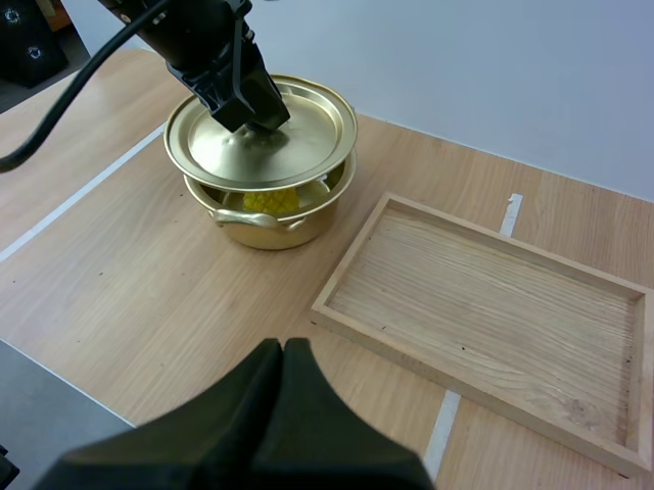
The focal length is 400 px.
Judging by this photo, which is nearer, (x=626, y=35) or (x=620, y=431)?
(x=620, y=431)

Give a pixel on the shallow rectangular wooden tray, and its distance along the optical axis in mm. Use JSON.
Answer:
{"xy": [481, 296], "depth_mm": 360}

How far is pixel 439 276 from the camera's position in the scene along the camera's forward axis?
1.228ft

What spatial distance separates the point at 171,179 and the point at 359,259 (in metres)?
0.249

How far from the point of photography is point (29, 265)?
1.278 ft

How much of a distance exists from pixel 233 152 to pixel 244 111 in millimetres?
106

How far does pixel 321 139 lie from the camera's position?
1.168 feet

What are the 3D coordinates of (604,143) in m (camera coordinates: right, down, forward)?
(0.297, -0.114, 0.424)

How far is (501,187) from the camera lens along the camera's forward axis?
45.9cm

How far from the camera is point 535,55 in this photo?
0.395m

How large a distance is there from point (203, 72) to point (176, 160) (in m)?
0.099

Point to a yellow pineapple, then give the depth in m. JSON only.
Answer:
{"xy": [267, 202], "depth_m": 0.350}

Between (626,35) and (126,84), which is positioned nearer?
(626,35)

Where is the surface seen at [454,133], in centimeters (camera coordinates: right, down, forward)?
(15.8, -14.7, 50.0)

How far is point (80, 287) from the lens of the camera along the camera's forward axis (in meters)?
0.375

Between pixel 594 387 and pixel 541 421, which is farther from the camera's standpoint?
pixel 594 387

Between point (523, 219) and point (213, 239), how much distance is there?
13.11 inches

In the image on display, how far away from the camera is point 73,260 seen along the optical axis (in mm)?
393

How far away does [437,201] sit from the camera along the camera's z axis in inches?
17.50

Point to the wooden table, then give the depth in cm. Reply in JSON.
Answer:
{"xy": [154, 296], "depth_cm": 36.9}
